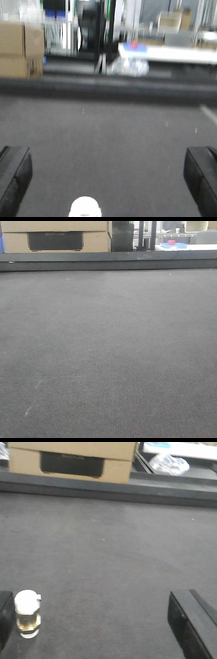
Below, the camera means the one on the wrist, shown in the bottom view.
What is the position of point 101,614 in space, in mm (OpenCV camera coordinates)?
(-16, 135, 475)

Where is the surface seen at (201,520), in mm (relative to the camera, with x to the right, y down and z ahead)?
(365, -120, 918)

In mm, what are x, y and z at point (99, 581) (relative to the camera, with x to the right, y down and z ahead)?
(-23, 77, 550)

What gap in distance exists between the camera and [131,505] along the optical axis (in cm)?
91.6

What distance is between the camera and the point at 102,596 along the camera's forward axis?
0.515 meters

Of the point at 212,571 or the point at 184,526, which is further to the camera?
the point at 184,526

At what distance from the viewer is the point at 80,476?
0.863 metres

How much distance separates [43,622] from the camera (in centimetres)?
43.4

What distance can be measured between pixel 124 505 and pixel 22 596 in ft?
2.069

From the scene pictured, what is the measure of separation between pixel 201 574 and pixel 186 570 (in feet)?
0.135

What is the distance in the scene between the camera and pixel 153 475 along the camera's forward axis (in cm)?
114.2

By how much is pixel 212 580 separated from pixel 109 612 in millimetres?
322

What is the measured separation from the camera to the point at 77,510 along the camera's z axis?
813 mm

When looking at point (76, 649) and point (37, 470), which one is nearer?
point (76, 649)

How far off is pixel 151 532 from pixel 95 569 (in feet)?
0.965

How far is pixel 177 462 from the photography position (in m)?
1.437

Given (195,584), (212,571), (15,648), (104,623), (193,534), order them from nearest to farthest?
(15,648), (104,623), (195,584), (212,571), (193,534)

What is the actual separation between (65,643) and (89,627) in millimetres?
57

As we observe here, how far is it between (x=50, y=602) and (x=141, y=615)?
0.645 feet

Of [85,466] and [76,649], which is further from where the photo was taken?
[85,466]

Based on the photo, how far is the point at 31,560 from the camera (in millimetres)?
564

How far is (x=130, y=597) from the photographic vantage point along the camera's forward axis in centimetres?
52.9

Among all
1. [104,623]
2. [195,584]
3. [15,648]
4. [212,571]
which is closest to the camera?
[15,648]
